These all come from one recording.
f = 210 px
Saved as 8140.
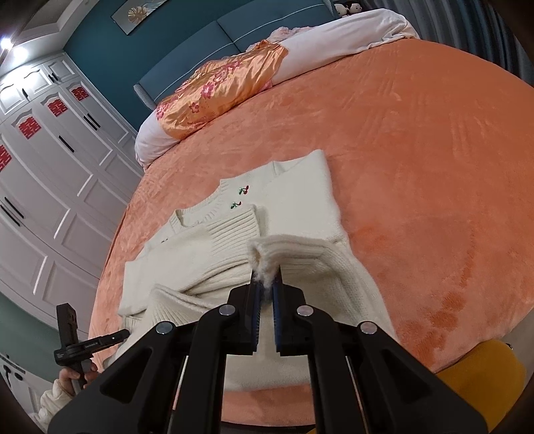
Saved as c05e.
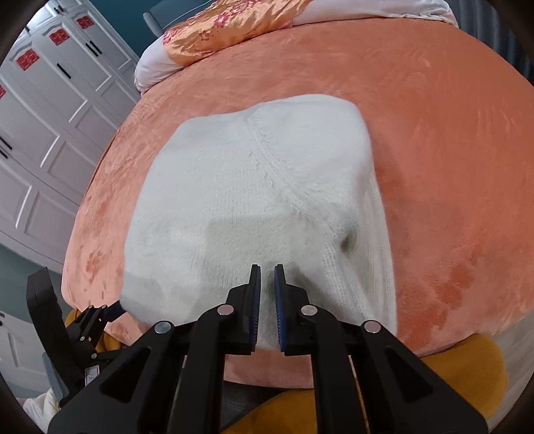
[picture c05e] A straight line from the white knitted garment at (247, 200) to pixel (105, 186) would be 54.3 centimetres long.
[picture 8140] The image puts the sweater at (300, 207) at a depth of 25.3 centimetres.
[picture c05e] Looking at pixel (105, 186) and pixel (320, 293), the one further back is pixel (105, 186).
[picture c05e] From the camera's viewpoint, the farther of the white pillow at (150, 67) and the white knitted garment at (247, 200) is the white pillow.
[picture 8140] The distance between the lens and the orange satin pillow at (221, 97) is 79.1 centimetres.
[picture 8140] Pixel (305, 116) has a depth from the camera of 43.9 centimetres.
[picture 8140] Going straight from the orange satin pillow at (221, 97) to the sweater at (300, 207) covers 79.1 centimetres.
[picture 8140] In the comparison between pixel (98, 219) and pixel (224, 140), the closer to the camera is pixel (224, 140).
